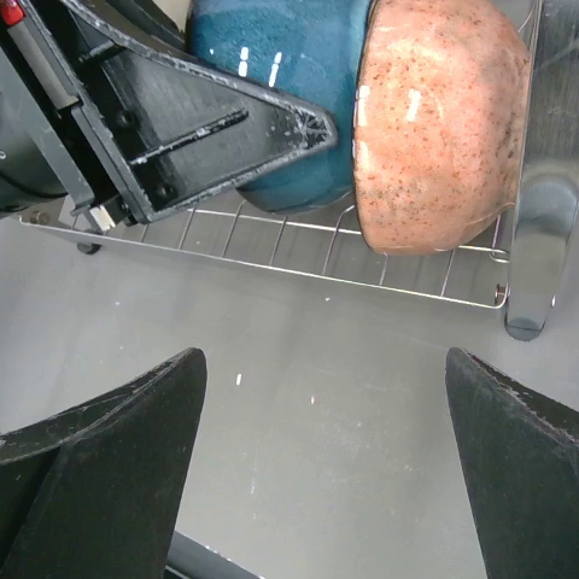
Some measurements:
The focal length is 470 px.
What is the separation between the fingertips and the dish rack @ (235,234)?
10 inches
side-to-side offset of the pinkish-tan bowl @ (445,66) from fingertips
right by 2 inches
How far forward must the end effector still travel before its fingertips draw level with the pinkish-tan bowl @ (445,66)?
4 inches
Is the teal bowl @ (297,47) rightward of where the gripper currently is?
no
